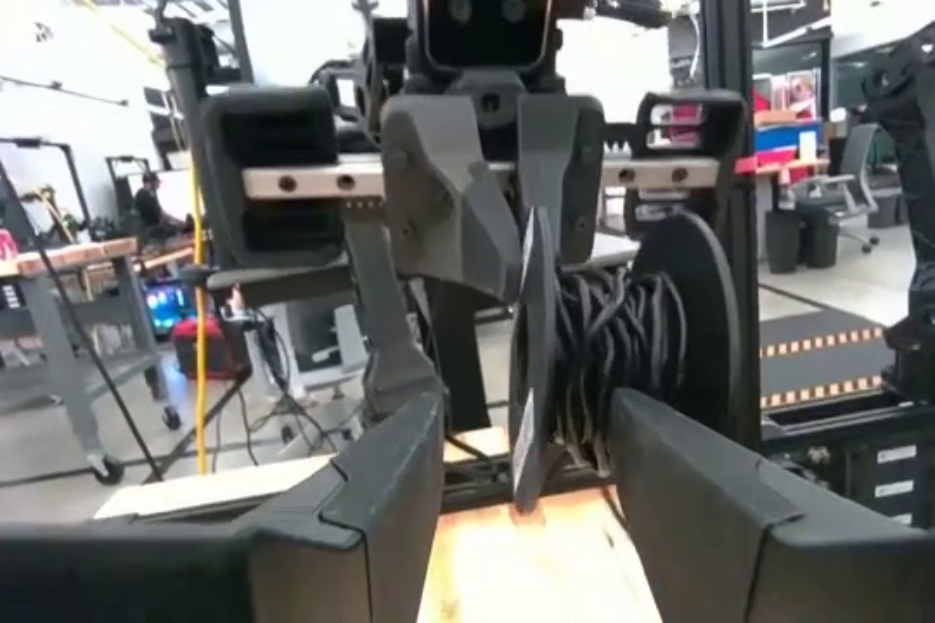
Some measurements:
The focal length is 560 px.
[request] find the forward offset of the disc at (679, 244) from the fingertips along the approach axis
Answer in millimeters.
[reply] 22 millimeters.
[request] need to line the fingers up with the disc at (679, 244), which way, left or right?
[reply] Right.
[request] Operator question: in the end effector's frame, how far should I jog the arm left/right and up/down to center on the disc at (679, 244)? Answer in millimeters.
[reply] Right by 32 millimeters / up by 29 millimeters.
